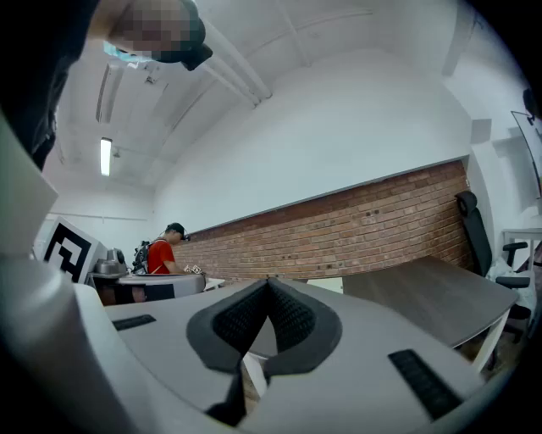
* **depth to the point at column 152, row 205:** 123.3 inches
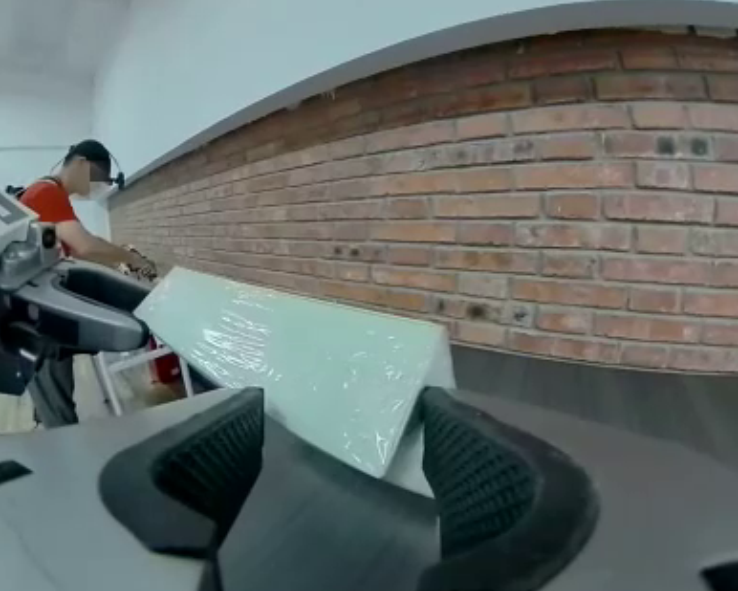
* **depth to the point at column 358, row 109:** 26.8 inches
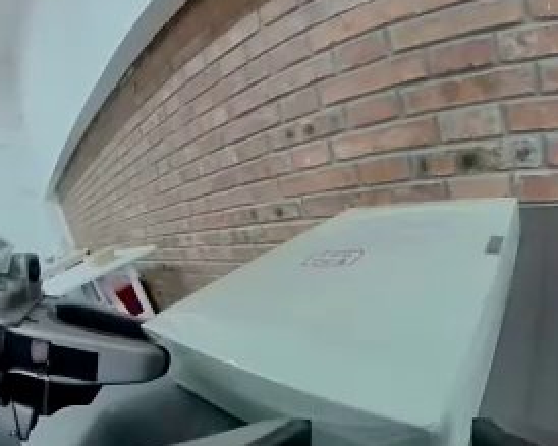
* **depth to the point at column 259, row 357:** 5.1 inches
